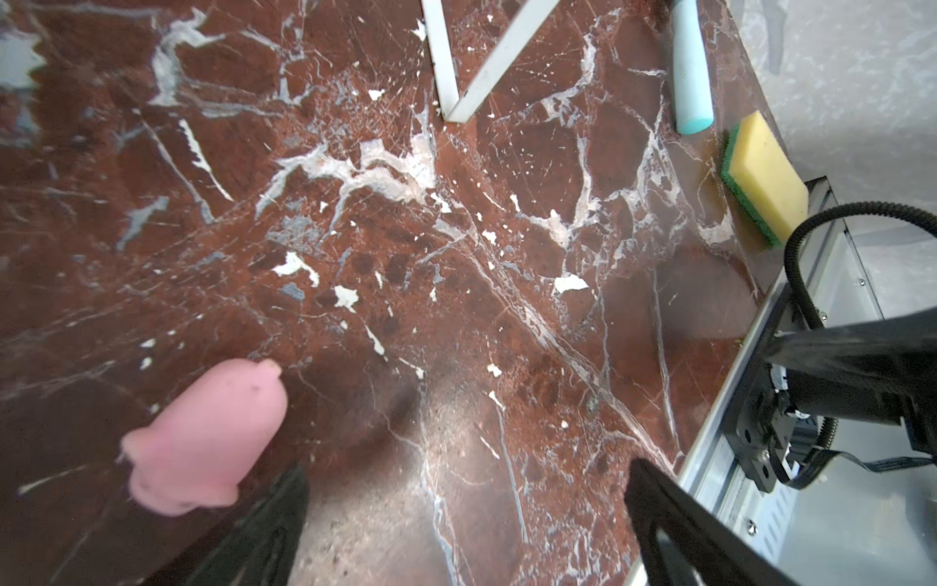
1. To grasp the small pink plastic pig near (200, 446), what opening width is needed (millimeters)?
31 mm
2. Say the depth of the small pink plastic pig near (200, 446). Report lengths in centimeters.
9.7 cm
